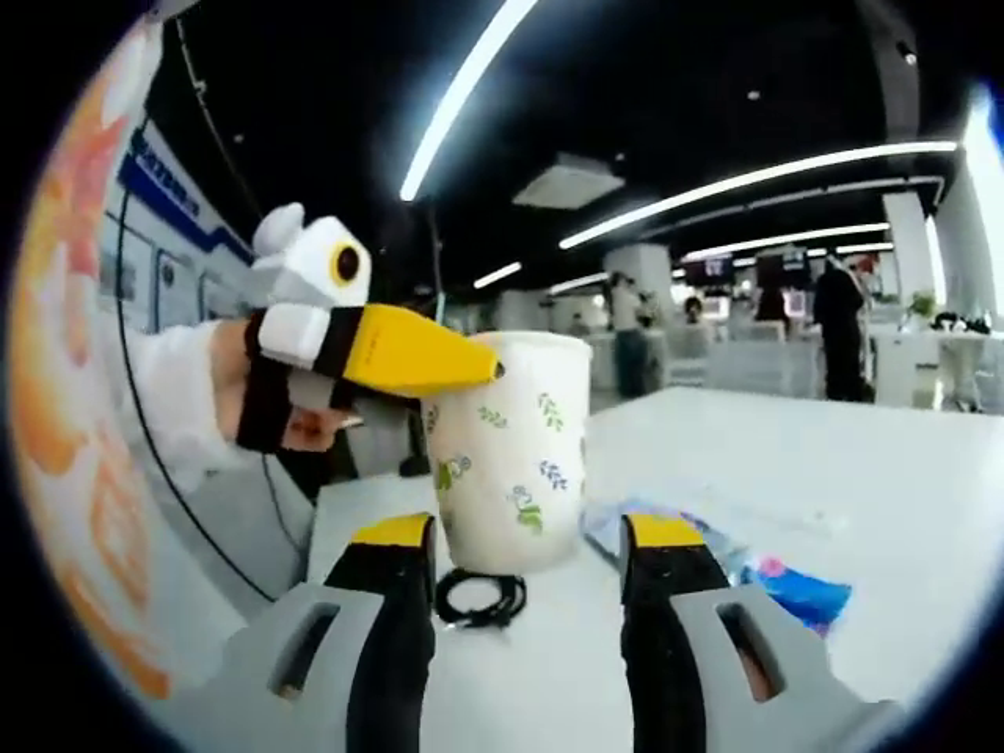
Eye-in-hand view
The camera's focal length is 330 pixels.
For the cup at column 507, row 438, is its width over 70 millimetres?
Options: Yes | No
No
